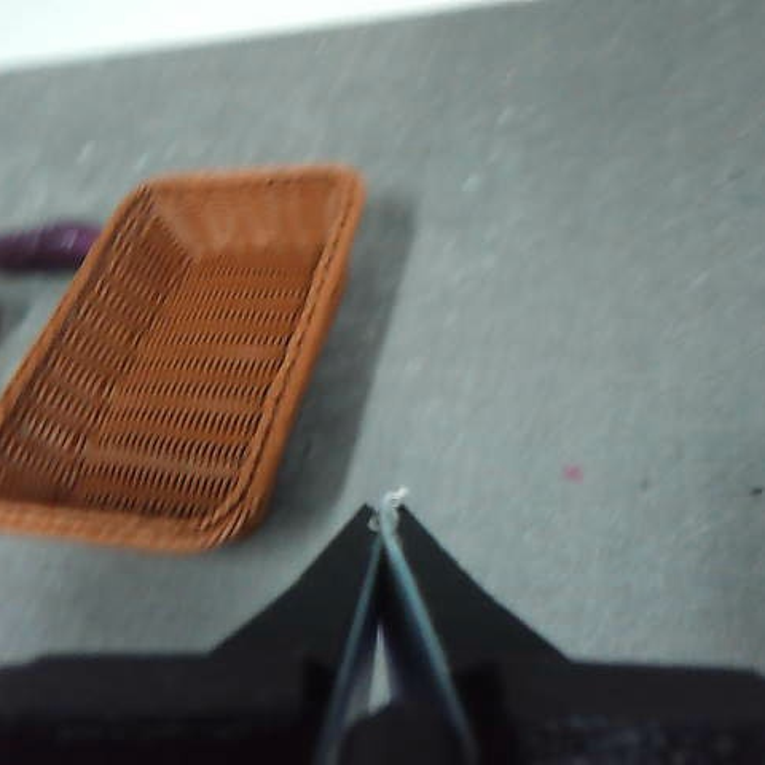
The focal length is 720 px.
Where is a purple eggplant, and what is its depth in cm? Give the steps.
Pixel: (58, 246)
Opposite edges: (27, 230), (29, 270)
Apparent size = sqrt((29 - 27)^2 + (270 - 230)^2) = 40 px
Real size: about 3.2 cm
Distance from the camera = focal length * real size / apparent size = 720 * 3.2 / 40 = 57.6 cm
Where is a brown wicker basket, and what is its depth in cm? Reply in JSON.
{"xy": [136, 431], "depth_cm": 47.0}
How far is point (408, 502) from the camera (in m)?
0.403
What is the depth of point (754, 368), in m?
0.402
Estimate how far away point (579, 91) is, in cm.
57.6
